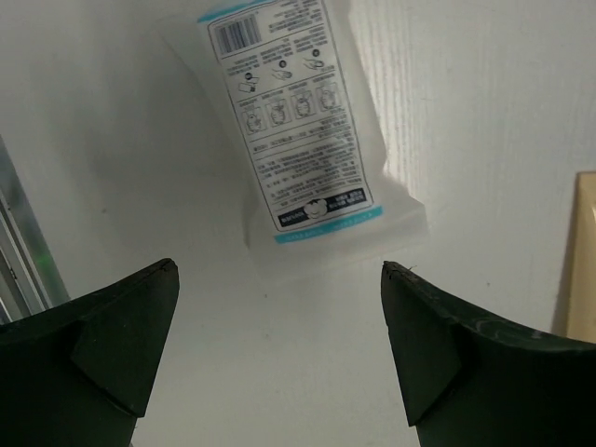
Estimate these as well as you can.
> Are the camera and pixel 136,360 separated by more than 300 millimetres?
no
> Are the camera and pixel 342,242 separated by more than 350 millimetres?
no
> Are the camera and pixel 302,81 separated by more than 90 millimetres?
yes
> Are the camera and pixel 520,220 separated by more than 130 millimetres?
yes
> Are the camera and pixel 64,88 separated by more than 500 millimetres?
no
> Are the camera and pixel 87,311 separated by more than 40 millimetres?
yes
